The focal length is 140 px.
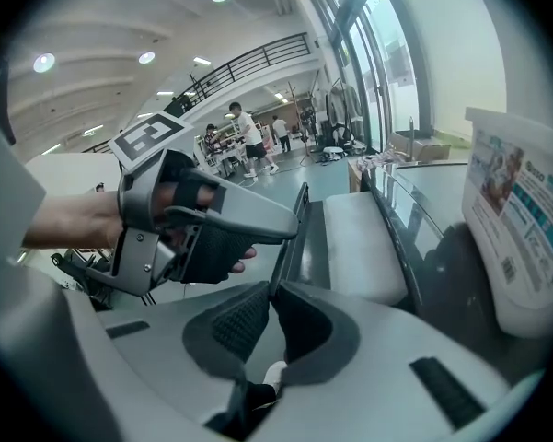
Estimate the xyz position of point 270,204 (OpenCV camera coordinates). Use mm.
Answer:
(-5, -13, 108)

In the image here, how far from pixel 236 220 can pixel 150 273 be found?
0.261 ft

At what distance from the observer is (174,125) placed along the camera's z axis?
0.303ft

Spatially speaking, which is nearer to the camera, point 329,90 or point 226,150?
point 329,90

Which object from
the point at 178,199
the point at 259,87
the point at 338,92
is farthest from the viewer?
the point at 259,87

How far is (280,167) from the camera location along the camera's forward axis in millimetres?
3292

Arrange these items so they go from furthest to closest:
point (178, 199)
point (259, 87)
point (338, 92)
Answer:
point (259, 87)
point (338, 92)
point (178, 199)

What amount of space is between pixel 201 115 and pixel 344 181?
212.75 inches

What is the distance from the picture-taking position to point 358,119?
206.2cm

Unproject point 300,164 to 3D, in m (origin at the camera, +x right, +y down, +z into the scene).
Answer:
(0.539, -1.263, 2.927)

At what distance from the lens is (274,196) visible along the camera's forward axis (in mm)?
2176

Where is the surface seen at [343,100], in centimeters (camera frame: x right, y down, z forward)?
(124.0, -217.0, 187.5)

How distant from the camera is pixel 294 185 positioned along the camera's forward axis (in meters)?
2.230

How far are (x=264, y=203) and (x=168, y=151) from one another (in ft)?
0.281

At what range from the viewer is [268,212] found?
106 mm

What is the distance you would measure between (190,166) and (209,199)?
3.2cm

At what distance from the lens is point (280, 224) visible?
0.110m

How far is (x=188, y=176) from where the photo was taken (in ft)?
0.309

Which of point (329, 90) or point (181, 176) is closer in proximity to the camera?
point (181, 176)

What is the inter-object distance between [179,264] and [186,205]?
0.071m

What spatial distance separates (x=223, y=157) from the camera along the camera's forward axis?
11.349 ft

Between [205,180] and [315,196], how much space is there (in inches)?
70.46

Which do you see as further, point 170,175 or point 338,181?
point 338,181
